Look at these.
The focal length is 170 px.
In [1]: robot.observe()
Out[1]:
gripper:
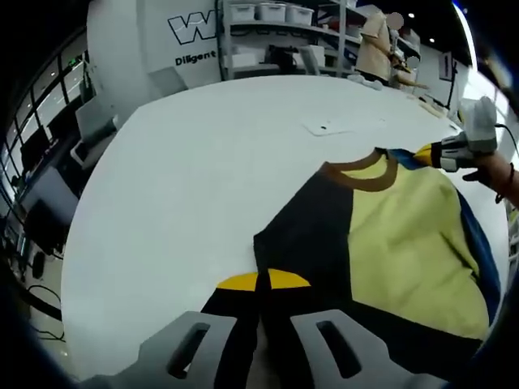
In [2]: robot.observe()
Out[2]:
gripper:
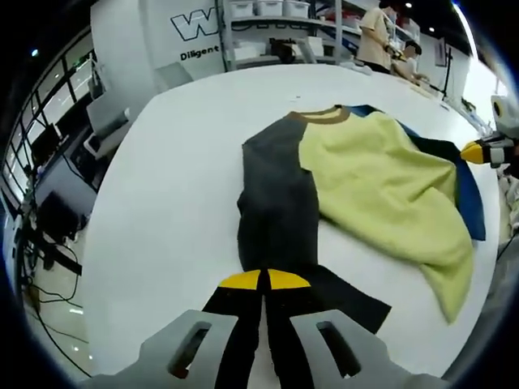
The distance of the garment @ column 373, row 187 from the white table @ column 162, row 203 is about 26.3 centimeters.
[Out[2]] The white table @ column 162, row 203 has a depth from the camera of 19.3 centimeters.
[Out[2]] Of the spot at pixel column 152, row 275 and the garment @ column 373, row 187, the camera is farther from the garment @ column 373, row 187.
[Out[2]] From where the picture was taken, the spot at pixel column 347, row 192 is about 17.5 centimeters away.
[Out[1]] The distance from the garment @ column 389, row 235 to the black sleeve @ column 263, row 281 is 11.4 centimeters.
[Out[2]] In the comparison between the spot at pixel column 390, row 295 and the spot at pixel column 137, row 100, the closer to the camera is the spot at pixel column 390, row 295.
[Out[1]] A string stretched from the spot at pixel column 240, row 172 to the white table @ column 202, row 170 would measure 5.0 centimeters.
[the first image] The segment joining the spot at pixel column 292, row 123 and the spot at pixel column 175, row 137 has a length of 22.2 centimeters.
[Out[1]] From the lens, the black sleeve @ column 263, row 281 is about 9.8 centimeters away.
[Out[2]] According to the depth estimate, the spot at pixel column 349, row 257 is 13.4 centimeters from the camera.
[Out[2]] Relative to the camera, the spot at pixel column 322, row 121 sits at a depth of 27.9 centimeters.
